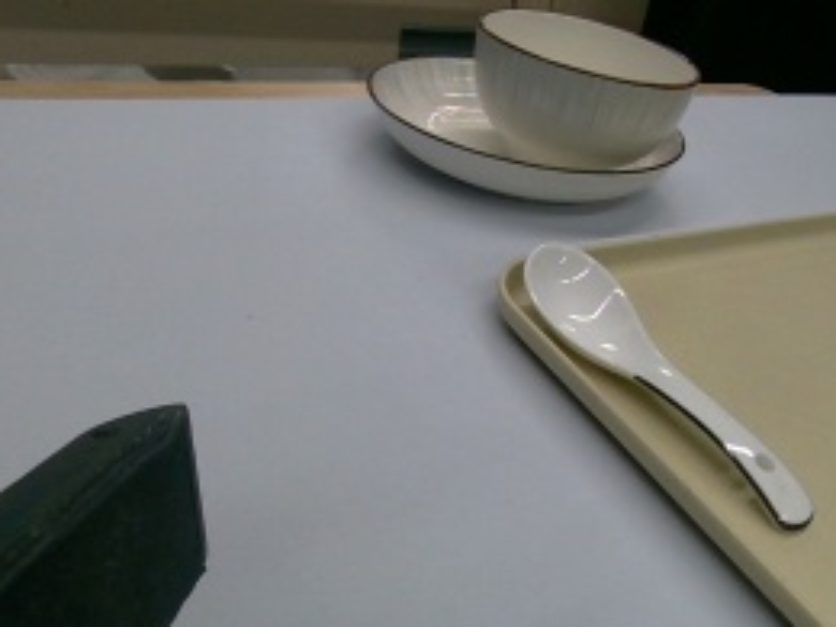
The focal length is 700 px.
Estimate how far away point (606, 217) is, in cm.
36.8
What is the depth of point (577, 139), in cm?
33.2
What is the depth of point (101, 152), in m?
0.33
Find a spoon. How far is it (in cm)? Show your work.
Pixel: (663, 371)
Edge pixels: (532, 252), (804, 525)
Apparent span = √((804 - 532)² + (525 - 252)²) = 385 px
Actual span ≈ 13.3 cm
Depth = focal length · actual span / apparent span = 700 · 13.3 / 385 = 24.2 cm
